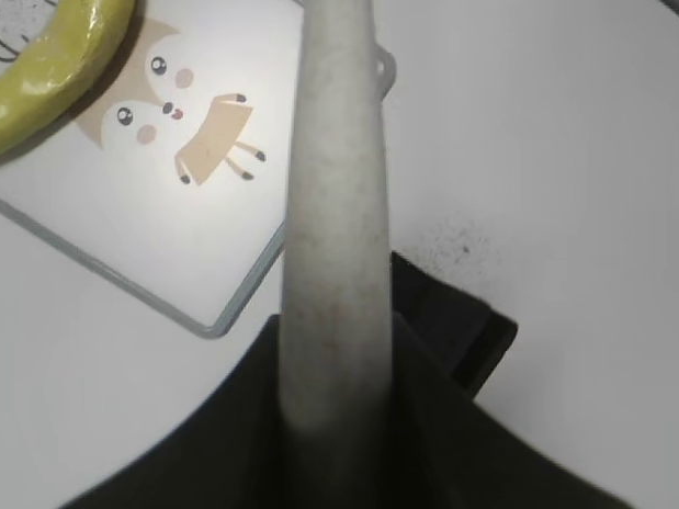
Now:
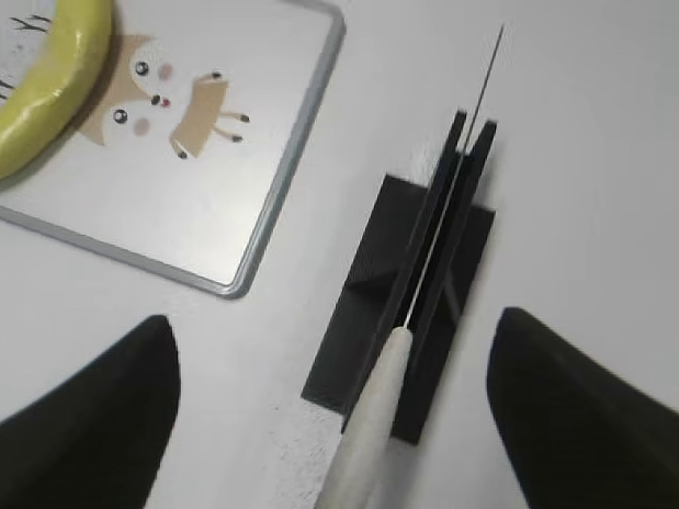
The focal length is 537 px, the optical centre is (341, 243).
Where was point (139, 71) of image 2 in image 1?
[155, 68]
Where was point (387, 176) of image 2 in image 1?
[393, 253]
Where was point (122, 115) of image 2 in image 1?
[126, 115]
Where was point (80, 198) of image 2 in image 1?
[68, 198]
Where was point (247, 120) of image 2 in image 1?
[263, 158]
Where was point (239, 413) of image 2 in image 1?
hidden
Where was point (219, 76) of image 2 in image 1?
[244, 100]
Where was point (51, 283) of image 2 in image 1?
[25, 279]
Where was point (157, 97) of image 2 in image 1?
[170, 104]
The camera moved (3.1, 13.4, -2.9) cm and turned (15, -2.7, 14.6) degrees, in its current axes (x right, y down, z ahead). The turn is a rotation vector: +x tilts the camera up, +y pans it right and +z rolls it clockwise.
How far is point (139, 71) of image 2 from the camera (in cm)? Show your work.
Match in image 1: (155, 68)
Lens distortion: small
Corrected for the turn = (155, 68) rotated by (-15, 2.7, -14.6) degrees = (170, 260)
Parallax in y = 260 - 71 = 189 px
Pixels from centre = 260 - 243 = 17 px
Depth = (focal length × move down - pixels from centre × move ahead) / parallax = (537 × 13.4 - 17 × (-2.9)) / 189 = (7195.8 - (-49.3)) / 189 = 7245.1 / 189 = 38.3 cm
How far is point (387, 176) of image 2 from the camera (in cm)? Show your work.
Match in image 1: (393, 253)
Lens distortion: small
Corrected for the turn = (393, 253) rotated by (-15, 2.7, -14.6) degrees = (440, 379)
Parallax in y = 379 - 176 = 203 px
Pixels from centre = 379 - 243 = 136 px
Depth = (focal length × move down - pixels from centre × move ahead) / parallax = (537 × 13.4 - 136 × (-2.9)) / 203 = (7195.8 - (-394.4)) / 203 = 7590.2 / 203 = 37.4 cm
